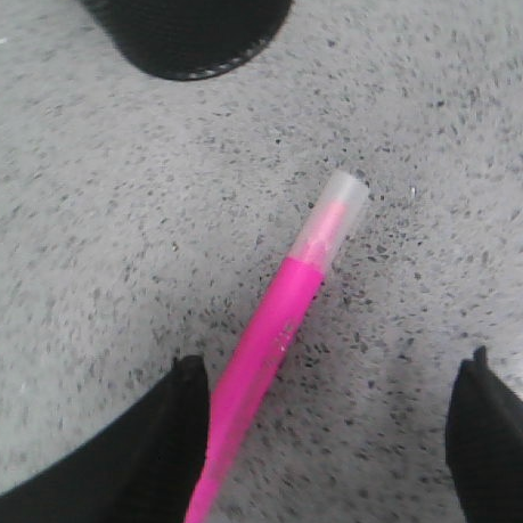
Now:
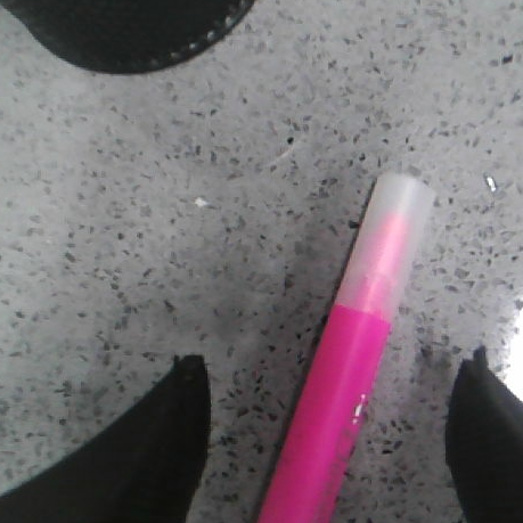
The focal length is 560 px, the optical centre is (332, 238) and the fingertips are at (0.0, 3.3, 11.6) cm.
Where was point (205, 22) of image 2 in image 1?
[232, 51]
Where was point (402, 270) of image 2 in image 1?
[336, 239]
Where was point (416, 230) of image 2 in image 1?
[351, 213]
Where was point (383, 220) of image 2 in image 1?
[327, 202]
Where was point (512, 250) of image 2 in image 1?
[419, 237]
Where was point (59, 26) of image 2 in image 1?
[132, 42]
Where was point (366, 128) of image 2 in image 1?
[332, 139]
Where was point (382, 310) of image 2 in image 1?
[316, 263]
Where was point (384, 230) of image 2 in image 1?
[327, 210]
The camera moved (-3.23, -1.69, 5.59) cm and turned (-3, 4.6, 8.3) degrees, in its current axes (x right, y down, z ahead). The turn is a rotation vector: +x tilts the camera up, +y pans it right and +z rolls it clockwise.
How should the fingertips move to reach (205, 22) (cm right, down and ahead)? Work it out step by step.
Match in image 1: (232, 51)
Lens distortion: small
Without the rotation = (232, 51) rotated by (3, -4.6, -8.3) degrees = (153, 34)
Disparity in x = 153 − 205 = -52 px
Pixels from centre = 153 − 332 = -179 px
Depth = (focal length × move right − pixels from centre × move ahead) / disparity = (560 × (-3.23) − (-179) × 5.59) / (-52) = (-1808.8 − (-1000.61)) / (-52) = -808.19 / (-52) = 15.5 cm
Right of the camera = (x − centre x) × depth / focal length = (205 − 332) × 15.5 / 560 = -3.5 cm
Down from the camera = (y − centre y) × depth / focal length = (22 − 238) × 15.5 / 560 = -6.0 cm
From the fingertips = (right, down, depth) − fingertips = (-3.5, -6.0, 15.5) − (0.0, 3.3, 11.6) = (-3.5, -9.3, 3.9) cm
Between the fingers? no
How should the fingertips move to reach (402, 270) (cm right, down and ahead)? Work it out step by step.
Match in image 1: (336, 239)
Lens distortion: small
Without the rotation = (336, 239) rotated by (3, -4.6, -8.3) degrees = (289, 212)
Disparity in x = 289 − 402 = -113 px
Pixels from centre = 289 − 332 = -43 px
Depth = (focal length × move right − pixels from centre × move ahead) / disparity = (560 × (-3.23) − (-43) × 5.59) / (-113) = (-1808.8 − (-240.37)) / (-113) = -1568.43 / (-113) = 13.9 cm
Right of the camera = (x − centre x) × depth / focal length = (402 − 332) × 13.9 / 560 = 1.7 cm
Down from the camera = (y − centre y) × depth / focal length = (270 − 238) × 13.9 / 560 = 0.8 cm
From the fingertips = (right, down, depth) − fingertips = (1.7, 0.8, 13.9) − (0.0, 3.3, 11.6) = (1.7, -2.5, 2.3) cm
Between the fingers? no
